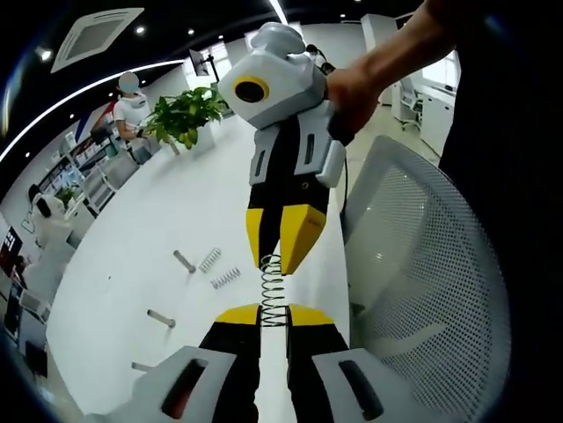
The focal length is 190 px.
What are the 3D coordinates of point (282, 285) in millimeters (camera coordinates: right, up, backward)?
(9, -97, -266)

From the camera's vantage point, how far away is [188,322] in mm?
244

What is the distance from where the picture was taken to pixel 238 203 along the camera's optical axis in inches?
16.84

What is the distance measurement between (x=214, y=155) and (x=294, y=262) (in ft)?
2.297

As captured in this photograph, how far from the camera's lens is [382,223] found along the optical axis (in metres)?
0.254

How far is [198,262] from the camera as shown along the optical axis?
330mm

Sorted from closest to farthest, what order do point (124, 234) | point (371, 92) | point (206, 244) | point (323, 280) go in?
1. point (371, 92)
2. point (323, 280)
3. point (206, 244)
4. point (124, 234)

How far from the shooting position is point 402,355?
0.469 feet

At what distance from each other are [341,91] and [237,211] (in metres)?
0.325

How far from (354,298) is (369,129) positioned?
9.695 ft

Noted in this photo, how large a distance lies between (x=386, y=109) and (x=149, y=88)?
261.97 inches

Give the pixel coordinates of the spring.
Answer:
(273,290)

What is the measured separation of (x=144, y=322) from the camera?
24.8 cm

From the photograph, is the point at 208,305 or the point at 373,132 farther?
the point at 373,132

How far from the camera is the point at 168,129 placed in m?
0.593

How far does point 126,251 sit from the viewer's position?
40.7cm

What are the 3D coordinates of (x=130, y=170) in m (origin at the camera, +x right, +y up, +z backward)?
(-1.901, 0.645, -1.812)

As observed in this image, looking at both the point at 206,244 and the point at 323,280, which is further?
the point at 206,244
